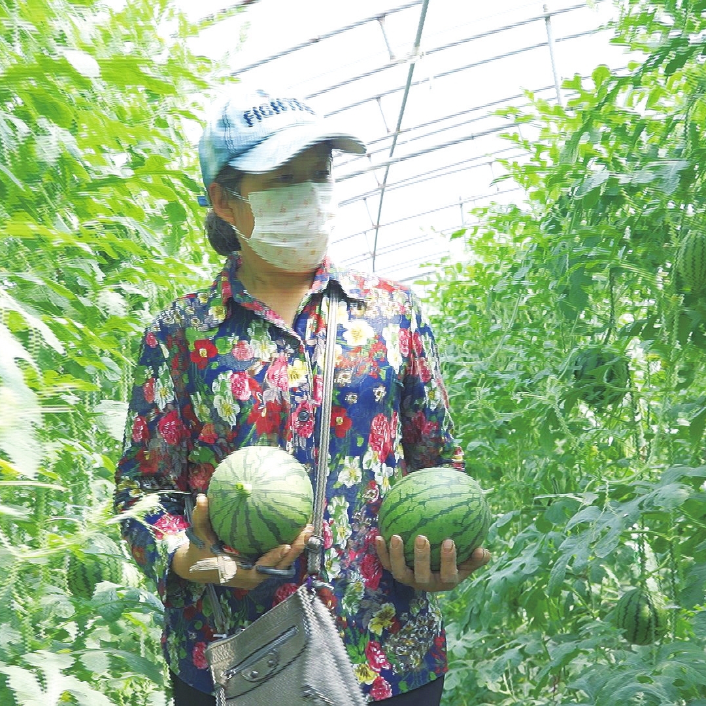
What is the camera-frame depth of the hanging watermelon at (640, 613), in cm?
277.5
